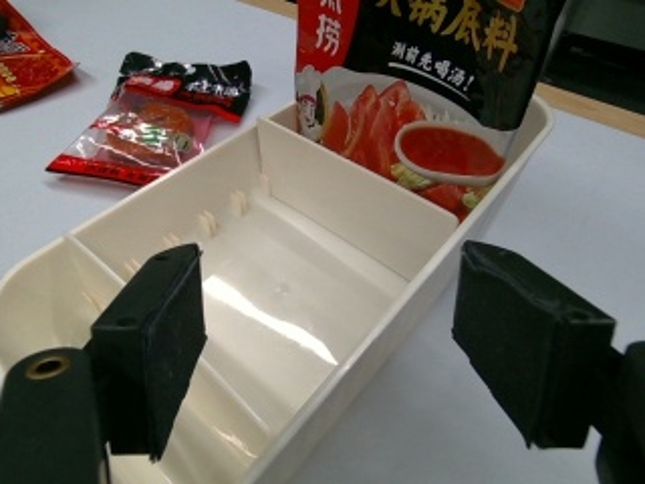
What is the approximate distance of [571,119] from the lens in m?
0.37

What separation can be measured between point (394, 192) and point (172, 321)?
154 mm

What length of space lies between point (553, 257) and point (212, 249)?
202 mm

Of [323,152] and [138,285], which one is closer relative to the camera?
[138,285]

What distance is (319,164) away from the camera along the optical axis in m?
0.23

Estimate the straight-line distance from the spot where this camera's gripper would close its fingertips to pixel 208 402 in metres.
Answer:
0.11

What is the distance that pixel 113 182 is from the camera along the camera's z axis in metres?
0.29

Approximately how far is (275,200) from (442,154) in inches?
4.73

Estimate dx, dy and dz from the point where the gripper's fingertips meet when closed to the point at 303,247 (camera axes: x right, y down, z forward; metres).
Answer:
(-0.013, -0.004, 0.145)

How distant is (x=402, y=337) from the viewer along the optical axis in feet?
0.68

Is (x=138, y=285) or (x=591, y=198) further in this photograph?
(x=591, y=198)

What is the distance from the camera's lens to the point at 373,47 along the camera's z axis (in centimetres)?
20.4

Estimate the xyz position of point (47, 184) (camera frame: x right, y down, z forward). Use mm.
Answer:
(-189, -40, 288)

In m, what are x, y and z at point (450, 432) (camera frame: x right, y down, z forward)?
(0.056, 0.084, 0.197)

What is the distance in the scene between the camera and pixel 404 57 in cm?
19.2

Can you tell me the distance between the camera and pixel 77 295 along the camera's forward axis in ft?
0.67

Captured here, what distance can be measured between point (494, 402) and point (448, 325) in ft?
0.14

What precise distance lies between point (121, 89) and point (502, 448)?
13.70 inches

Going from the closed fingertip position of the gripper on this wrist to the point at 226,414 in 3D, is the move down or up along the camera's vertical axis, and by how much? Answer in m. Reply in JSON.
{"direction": "down", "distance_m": 0.067}

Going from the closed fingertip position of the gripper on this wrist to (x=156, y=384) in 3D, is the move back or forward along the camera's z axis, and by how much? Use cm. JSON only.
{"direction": "back", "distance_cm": 4.4}

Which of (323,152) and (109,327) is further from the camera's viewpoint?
(323,152)

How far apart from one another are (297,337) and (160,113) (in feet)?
0.66

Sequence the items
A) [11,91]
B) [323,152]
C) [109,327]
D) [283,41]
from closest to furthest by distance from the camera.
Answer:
1. [109,327]
2. [323,152]
3. [11,91]
4. [283,41]

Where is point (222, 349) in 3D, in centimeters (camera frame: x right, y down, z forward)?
(-4.9, 5.3, 21.2)

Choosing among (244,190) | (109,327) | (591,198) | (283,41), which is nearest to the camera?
(109,327)

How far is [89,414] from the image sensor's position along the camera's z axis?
53mm

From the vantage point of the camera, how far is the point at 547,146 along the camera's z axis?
34.1 centimetres
